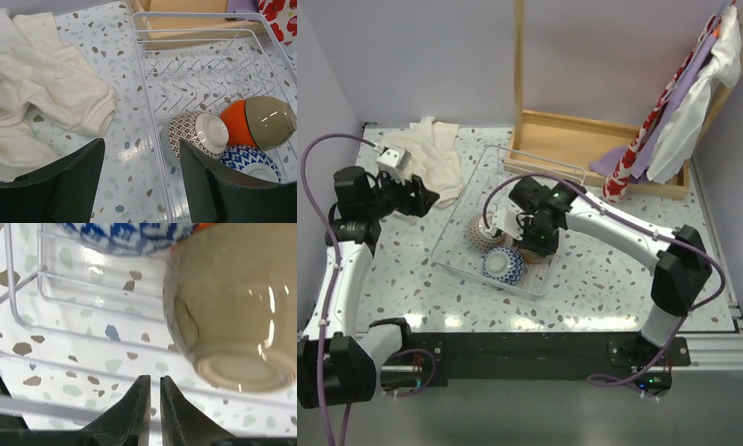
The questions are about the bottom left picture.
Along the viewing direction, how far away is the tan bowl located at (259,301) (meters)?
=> 0.133 m
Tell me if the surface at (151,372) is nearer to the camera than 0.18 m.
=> no
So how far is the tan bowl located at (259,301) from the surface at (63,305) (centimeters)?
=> 17.4 cm
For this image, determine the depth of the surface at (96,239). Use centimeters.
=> 14.6 cm
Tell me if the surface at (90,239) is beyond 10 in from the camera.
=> no
